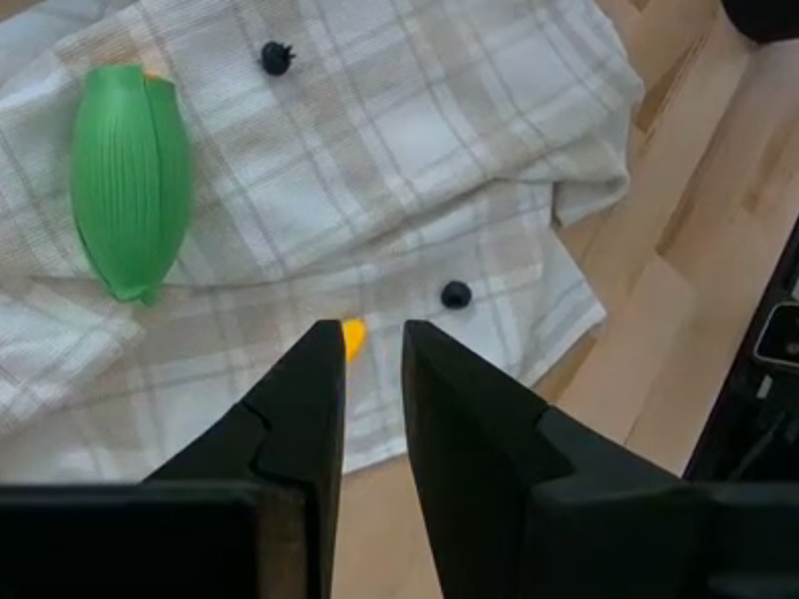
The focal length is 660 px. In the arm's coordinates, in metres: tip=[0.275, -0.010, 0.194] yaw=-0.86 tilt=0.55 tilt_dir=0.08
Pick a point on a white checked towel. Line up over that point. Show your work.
White checked towel: at (393, 164)
Where the gripper would land: (196, 317)
Gap right in the image ~ 0.094 m
Gap up in the image ~ 0.074 m
Image right, in the arm's axes = (cos(yaw), sin(yaw)) = (cos(-0.86), sin(-0.86)) = (0.652, -0.758)
Image up, in the arm's axes = (-sin(yaw), cos(yaw)) = (0.758, 0.652)
Move = gap right * image right + gap up * image up = 0.094 * (0.652, -0.758) + 0.074 * (0.758, 0.652) = (0.117, -0.023) m
Target = tip + move = (0.275, -0.010) + (0.117, -0.023) = (0.392, -0.033) m
Distance to move = sqrt(0.117**2 + (-0.023)**2) = 0.119 m
Already lined up (within 0.02 m)? 0.119 >= 0.02, so no
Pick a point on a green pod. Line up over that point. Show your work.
Green pod: at (132, 181)
Where the gripper would land: (196, 317)
Gap right in the image ~ -0.033 m
Gap up in the image ~ 0.051 m
Image right, in the arm's axes = (cos(yaw), sin(yaw)) = (cos(-0.86), sin(-0.86)) = (0.652, -0.758)
Image up, in the arm's axes = (-sin(yaw), cos(yaw)) = (0.758, 0.652)
Move = gap right * image right + gap up * image up = -0.033 * (0.652, -0.758) + 0.051 * (0.758, 0.652) = (0.017, 0.058) m
Target = tip + move = (0.275, -0.010) + (0.017, 0.058) = (0.292, 0.048) m
Distance to move = sqrt(0.017**2 + 0.058**2) = 0.060 m
Already lined up (within 0.02 m)? 0.060 >= 0.02, so no
